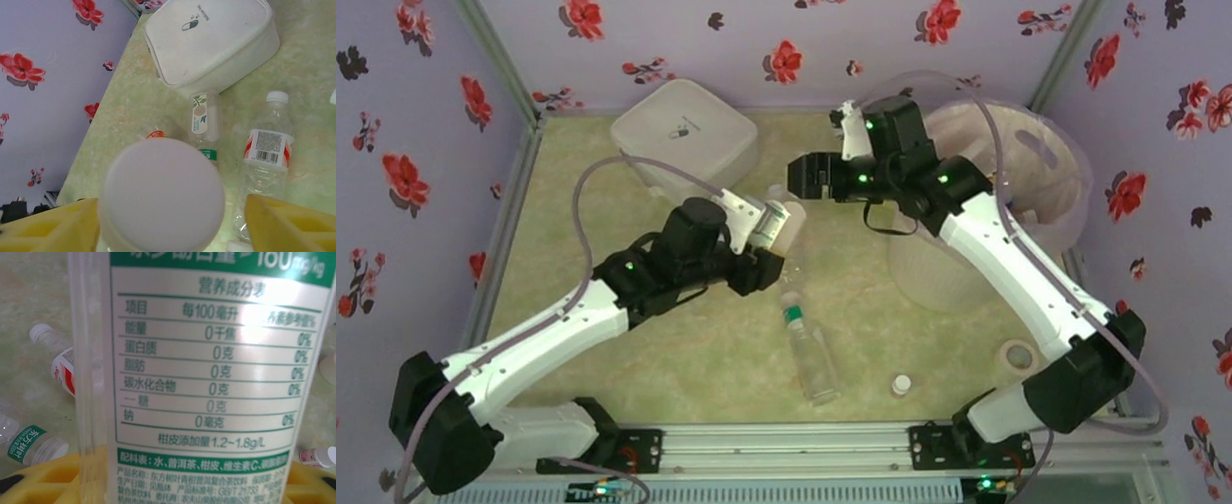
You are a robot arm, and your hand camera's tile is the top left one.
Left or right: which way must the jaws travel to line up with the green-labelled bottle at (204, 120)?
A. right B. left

A. right

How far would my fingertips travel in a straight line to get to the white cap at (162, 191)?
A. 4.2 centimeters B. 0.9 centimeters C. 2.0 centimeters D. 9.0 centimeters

C. 2.0 centimeters

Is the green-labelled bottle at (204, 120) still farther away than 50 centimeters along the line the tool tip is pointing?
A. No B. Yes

A. No

